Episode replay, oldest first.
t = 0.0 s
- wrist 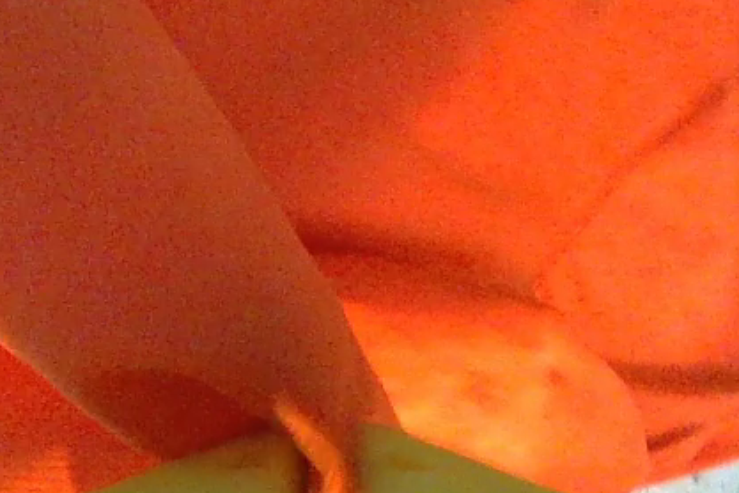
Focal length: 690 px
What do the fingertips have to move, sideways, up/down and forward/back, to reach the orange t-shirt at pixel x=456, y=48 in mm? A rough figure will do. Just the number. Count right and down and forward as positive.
[+45, -12, +173]
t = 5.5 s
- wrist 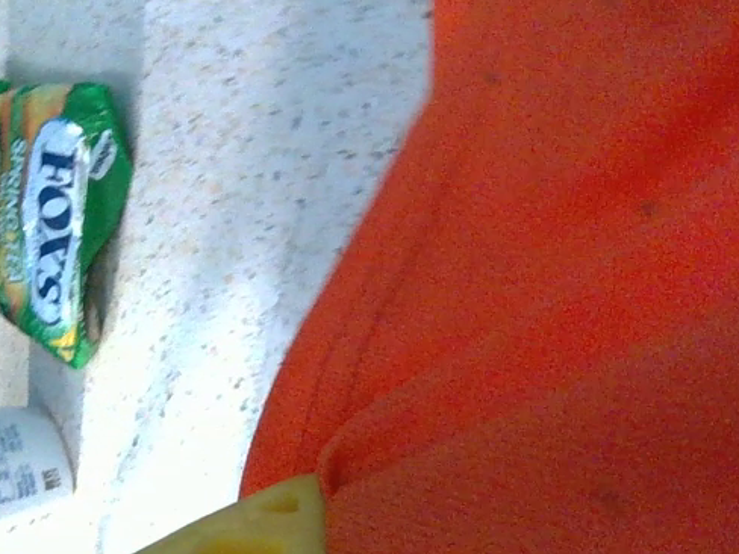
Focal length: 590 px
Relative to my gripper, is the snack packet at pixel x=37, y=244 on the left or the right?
left
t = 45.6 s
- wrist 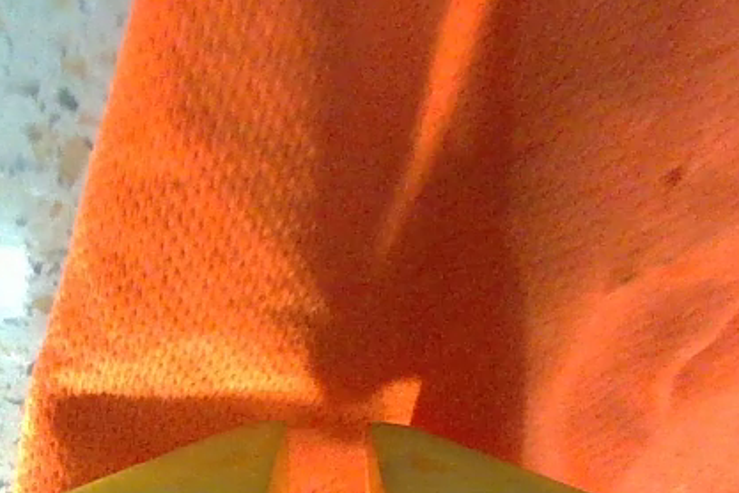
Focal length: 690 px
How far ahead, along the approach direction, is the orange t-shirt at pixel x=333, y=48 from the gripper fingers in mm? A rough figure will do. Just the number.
14
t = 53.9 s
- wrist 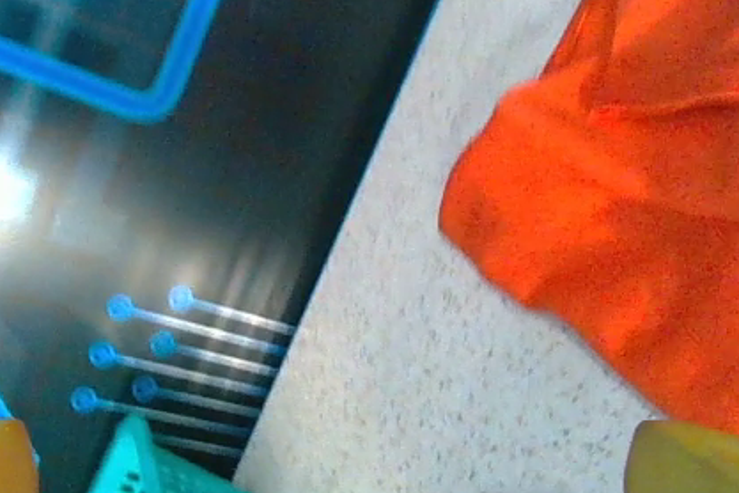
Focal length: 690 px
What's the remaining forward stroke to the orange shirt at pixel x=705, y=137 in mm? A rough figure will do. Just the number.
192
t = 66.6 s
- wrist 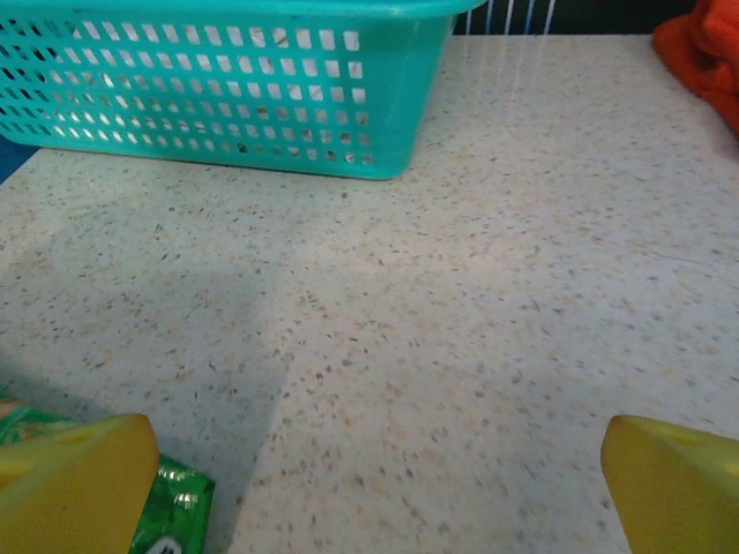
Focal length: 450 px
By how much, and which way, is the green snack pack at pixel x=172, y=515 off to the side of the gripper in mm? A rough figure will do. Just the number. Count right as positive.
-62
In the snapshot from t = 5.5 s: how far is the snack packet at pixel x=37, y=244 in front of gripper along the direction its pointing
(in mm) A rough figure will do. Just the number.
194
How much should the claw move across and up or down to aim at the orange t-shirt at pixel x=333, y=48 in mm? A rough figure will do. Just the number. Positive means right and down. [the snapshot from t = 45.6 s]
[+1, -52]
